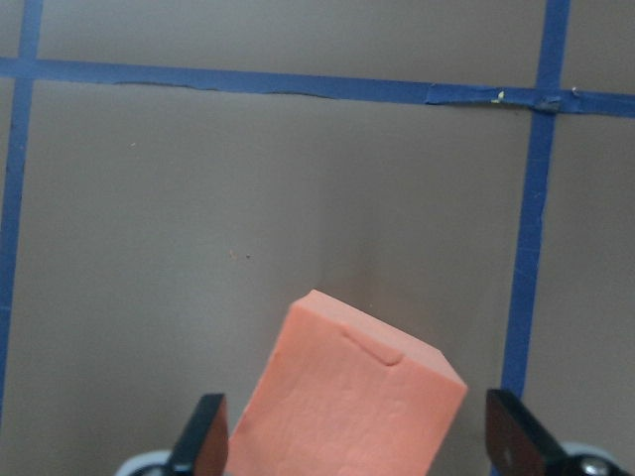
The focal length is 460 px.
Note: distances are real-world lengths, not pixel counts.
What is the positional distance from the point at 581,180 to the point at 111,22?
22.4 centimetres

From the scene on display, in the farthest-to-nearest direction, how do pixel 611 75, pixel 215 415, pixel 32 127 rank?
1. pixel 32 127
2. pixel 611 75
3. pixel 215 415

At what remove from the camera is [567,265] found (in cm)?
19.4

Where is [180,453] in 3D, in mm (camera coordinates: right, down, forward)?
(-34, 53, 113)

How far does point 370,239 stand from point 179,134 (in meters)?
0.100

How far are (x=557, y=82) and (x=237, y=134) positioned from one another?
140 millimetres

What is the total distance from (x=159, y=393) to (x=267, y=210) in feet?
0.323

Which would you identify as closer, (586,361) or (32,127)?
(586,361)

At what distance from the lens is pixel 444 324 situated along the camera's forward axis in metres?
0.199

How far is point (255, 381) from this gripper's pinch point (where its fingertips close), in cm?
6.3

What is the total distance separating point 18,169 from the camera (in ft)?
0.726

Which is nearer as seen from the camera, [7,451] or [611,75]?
[611,75]

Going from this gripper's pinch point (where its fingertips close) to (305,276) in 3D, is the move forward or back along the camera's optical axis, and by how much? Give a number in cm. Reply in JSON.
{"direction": "forward", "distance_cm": 4.6}

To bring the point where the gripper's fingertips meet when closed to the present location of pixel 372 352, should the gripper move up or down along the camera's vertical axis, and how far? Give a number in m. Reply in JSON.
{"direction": "up", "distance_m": 0.022}

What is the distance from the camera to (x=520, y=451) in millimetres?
122

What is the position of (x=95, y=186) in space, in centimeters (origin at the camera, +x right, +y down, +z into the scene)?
(-10.5, -2.5, 21.7)

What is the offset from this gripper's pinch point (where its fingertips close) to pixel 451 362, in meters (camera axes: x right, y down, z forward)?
(0.045, -0.005, 0.039)

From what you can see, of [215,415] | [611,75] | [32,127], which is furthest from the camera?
[32,127]

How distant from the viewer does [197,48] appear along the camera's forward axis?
0.212 meters

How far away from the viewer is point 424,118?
0.659 feet

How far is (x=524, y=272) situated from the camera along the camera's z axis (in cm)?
19.6

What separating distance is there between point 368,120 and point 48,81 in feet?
0.507

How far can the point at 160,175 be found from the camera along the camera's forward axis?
214 millimetres

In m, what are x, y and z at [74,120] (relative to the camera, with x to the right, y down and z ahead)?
(-0.116, -0.057, 0.218)

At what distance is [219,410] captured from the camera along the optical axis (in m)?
0.138

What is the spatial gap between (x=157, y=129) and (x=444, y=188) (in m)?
0.134
